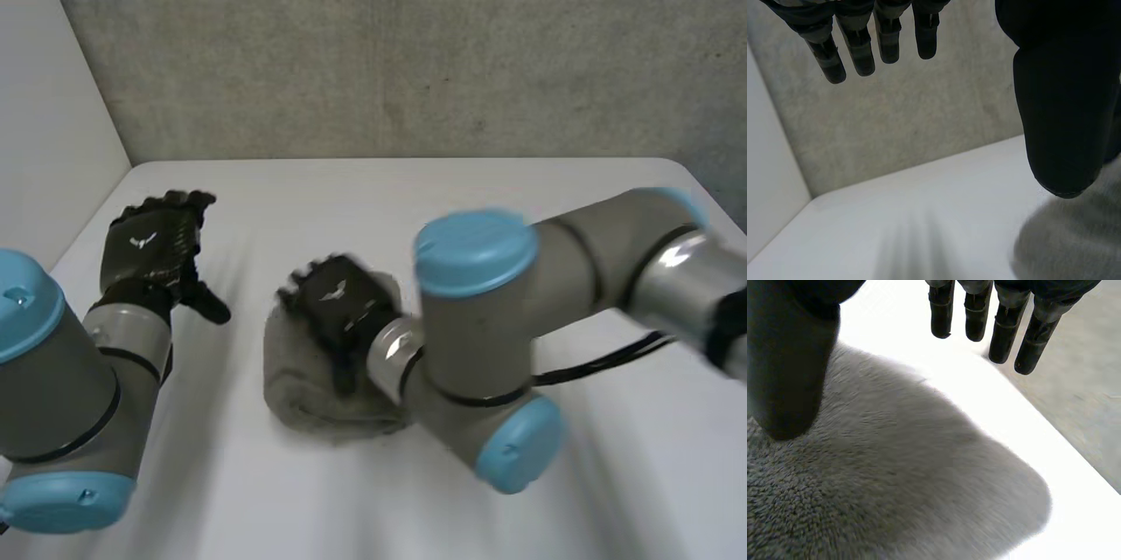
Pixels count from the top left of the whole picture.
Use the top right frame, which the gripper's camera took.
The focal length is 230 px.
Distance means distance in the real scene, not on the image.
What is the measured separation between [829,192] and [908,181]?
0.28 metres

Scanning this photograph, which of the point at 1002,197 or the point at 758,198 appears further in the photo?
the point at 758,198

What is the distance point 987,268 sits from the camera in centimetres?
24.8

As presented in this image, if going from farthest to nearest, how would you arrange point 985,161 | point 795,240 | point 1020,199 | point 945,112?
point 945,112 > point 985,161 > point 795,240 > point 1020,199

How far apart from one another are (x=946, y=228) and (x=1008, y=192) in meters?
0.13

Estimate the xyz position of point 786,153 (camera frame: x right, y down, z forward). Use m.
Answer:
(-0.409, 0.032, 0.625)

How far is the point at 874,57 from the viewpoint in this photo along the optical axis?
2.108 feet

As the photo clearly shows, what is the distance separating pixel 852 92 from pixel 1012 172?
0.48 metres

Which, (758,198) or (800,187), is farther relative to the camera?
(800,187)

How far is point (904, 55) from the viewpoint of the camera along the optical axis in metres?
0.65

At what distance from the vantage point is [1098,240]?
240mm

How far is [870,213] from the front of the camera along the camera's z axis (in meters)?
0.47

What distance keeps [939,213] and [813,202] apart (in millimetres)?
433

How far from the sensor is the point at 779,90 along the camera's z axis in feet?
2.08

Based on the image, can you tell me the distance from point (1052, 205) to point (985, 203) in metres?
0.10

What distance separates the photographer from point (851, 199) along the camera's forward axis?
0.58m

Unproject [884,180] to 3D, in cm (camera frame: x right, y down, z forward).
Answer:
(-14.4, 11.1, 65.6)

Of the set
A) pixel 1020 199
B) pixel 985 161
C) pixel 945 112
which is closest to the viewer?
pixel 1020 199

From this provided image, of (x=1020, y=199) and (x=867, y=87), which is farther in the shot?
(x=867, y=87)

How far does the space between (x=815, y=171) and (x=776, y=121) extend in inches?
6.88

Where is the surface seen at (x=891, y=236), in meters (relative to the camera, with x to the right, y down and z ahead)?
(-0.068, 0.150, 0.362)

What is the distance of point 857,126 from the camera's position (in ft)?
2.21

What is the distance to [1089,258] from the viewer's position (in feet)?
0.73
